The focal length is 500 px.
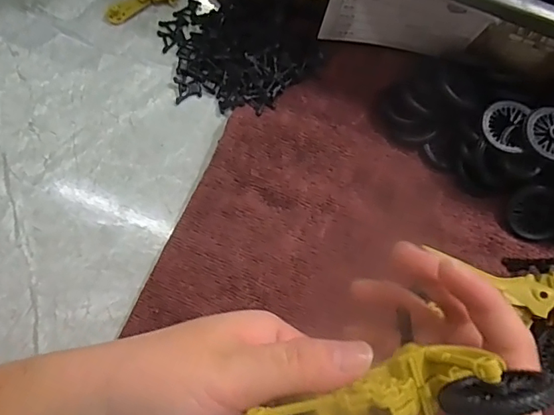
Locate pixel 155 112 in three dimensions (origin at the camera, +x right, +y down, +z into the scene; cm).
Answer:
(-9.2, -7.3, 37.4)

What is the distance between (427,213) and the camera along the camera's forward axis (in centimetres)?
36.2

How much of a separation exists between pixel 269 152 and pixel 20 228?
18.3 cm

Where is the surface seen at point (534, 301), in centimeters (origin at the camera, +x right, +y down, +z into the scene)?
(15.9, 5.7, 33.2)

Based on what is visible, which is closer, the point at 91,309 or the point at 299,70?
the point at 91,309

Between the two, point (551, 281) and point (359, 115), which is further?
point (359, 115)

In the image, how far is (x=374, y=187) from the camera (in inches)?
14.39

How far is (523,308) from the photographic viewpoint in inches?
13.23

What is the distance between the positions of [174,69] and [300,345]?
0.257 meters

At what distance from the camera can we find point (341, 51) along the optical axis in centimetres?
39.0

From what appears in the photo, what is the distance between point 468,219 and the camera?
36.7cm

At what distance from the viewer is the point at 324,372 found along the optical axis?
20.3 centimetres

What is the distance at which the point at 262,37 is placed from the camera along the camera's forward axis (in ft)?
1.245

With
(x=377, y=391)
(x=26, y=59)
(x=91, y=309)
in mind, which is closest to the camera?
(x=377, y=391)

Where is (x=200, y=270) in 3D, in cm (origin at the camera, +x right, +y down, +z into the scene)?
(-5.1, 4.2, 33.9)

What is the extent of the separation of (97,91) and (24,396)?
9.14 inches

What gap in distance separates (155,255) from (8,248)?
102mm

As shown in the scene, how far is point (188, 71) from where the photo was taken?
0.381 meters

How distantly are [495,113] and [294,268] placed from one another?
6.66 inches

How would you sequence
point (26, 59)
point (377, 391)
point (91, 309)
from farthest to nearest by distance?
point (26, 59)
point (91, 309)
point (377, 391)

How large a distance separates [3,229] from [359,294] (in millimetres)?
251

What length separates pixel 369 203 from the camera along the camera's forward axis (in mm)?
363

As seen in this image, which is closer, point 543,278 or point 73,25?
point 543,278
